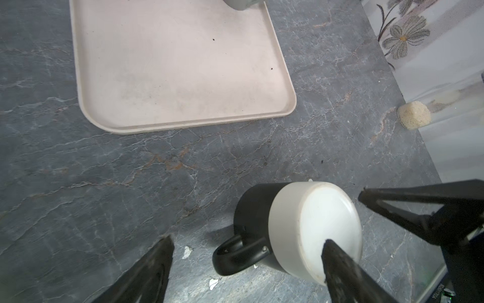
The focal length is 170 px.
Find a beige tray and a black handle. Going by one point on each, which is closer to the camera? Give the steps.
Beige tray: pixel (179, 63), depth ≈ 22.1 cm
Black handle: pixel (234, 256), depth ≈ 13.6 cm
Comparison: 13.6 < 22.1
Answer: black handle
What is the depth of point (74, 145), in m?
0.160
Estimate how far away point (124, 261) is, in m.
0.152
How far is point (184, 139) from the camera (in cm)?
20.2
